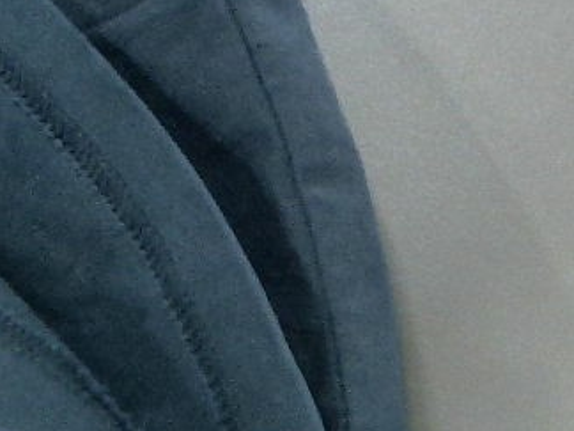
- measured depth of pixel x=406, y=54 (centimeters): 19.2
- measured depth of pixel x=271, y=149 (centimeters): 18.5
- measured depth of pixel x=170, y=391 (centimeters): 17.0
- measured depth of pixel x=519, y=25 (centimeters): 19.1
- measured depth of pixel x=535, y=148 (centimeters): 19.0
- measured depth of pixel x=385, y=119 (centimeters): 19.2
